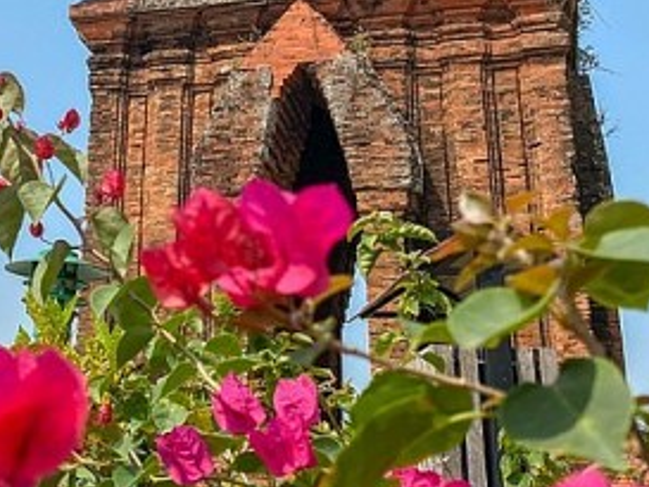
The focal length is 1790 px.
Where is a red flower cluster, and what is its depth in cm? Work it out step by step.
Position in the image: (250, 245)
Opposite edges: (146, 272), (353, 219)
Apparent size = sqrt((353 - 146)**2 + (272 - 219)**2) = 214 px
Actual size ~ 6.9 cm
Distance from the camera = focal length * actual size / apparent size = 1790 * 6.9 / 214 = 57.7 cm
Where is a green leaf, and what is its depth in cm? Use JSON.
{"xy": [391, 438], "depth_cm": 53.0}
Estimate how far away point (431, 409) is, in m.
0.53
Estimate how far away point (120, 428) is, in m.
1.12
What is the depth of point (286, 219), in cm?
56.9
